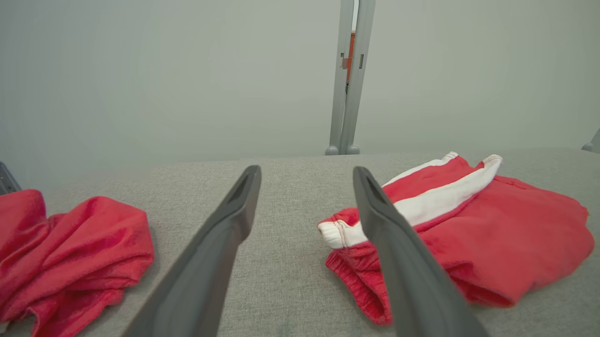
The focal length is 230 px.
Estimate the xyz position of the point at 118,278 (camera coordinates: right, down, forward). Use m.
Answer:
(-0.137, 0.089, 0.166)

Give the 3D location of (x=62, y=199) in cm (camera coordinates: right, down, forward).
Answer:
(-31.2, 5.0, 28.6)

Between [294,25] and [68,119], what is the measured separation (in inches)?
24.72

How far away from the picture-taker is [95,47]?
500 millimetres

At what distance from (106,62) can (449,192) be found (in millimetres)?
719

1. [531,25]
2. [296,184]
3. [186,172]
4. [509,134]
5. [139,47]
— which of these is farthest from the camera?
[509,134]

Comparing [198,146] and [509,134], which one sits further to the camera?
[509,134]

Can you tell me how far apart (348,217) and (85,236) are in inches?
8.08

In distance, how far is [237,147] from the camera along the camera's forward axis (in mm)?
661

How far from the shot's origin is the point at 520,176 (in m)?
0.333

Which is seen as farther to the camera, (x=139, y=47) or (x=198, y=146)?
(x=198, y=146)

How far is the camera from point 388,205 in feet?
0.270

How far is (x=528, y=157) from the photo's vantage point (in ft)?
1.300

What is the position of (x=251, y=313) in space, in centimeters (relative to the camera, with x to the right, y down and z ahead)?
(-3.5, 11.1, 16.4)

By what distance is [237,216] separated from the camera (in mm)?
74

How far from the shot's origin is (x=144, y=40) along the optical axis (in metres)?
0.506

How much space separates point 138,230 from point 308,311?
0.499 feet

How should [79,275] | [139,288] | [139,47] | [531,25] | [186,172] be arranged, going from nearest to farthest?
1. [79,275]
2. [139,288]
3. [186,172]
4. [139,47]
5. [531,25]

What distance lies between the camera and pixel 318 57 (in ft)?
1.855

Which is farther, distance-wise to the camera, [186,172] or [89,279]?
[186,172]

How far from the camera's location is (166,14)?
0.487 metres

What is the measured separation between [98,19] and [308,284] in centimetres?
67.4

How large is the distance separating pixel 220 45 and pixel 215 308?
1.916 feet
